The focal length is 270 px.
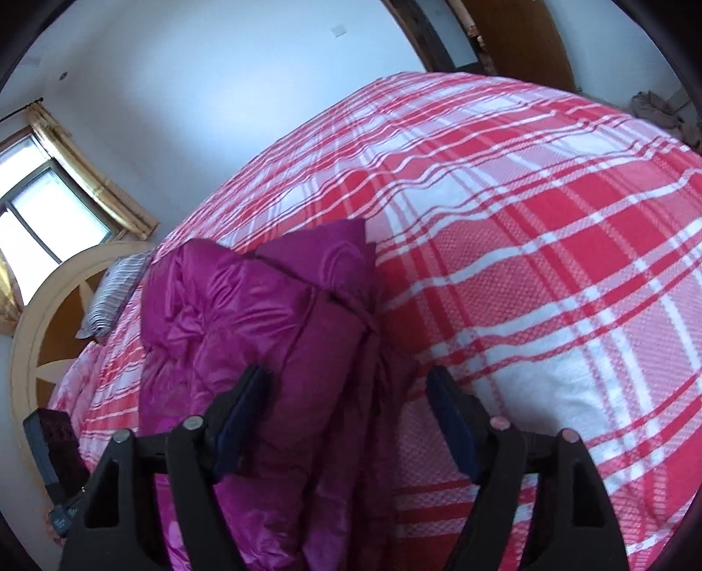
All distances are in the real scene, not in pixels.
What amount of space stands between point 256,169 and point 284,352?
88.5 cm

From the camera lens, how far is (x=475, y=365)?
0.11 metres

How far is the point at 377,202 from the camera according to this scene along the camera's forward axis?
0.24 metres

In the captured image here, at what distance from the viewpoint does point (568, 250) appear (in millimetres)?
105

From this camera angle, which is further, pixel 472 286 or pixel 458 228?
pixel 458 228

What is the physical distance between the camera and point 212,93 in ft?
4.84

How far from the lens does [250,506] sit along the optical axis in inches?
2.99

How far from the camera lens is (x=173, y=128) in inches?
62.68

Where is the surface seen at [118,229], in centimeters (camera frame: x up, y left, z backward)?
(54.0, 173.4, -148.7)

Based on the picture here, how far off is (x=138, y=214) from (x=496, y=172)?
217.4 cm

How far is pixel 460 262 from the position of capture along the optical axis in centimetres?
14.9

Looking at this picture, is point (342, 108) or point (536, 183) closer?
point (536, 183)

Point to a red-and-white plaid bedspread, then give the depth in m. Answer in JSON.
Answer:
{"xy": [527, 220], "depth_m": 0.132}

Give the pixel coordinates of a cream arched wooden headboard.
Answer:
(40, 316)

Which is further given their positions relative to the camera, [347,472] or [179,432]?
[347,472]

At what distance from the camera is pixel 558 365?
84 millimetres

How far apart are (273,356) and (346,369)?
0.03 metres

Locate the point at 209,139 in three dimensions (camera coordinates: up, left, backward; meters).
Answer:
(1.339, 1.111, -1.755)

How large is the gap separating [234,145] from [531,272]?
92.96 inches
